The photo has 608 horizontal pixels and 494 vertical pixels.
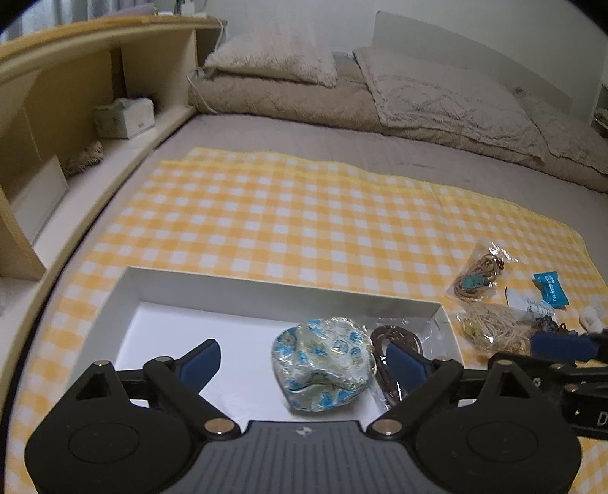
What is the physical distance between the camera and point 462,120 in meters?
0.680

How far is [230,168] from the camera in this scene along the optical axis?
46.7 cm

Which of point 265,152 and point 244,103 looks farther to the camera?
point 244,103

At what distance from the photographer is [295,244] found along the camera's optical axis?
362mm

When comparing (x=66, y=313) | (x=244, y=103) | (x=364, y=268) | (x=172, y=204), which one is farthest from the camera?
(x=244, y=103)

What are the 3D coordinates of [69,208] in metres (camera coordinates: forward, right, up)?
(0.325, -0.375, 0.111)

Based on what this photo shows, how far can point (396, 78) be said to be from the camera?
67.4cm

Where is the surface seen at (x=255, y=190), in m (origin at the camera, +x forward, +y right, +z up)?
(0.431, -0.079, 0.138)

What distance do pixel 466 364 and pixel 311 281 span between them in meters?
0.203

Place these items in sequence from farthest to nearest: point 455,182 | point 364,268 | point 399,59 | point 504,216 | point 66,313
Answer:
point 399,59
point 455,182
point 504,216
point 364,268
point 66,313

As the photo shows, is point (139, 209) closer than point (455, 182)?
Yes

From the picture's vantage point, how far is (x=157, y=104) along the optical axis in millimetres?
654

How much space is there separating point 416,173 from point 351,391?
1.708ft

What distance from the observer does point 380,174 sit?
1.756ft

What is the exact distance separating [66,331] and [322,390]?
270 millimetres

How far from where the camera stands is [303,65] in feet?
2.062

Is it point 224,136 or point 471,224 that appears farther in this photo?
point 224,136

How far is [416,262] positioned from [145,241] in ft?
1.205

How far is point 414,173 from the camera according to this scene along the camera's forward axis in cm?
55.8

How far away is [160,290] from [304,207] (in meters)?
0.249

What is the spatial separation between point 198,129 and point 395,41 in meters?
0.839

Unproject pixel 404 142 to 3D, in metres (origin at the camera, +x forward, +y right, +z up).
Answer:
(0.686, 0.275, 0.375)

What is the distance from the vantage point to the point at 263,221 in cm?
38.5
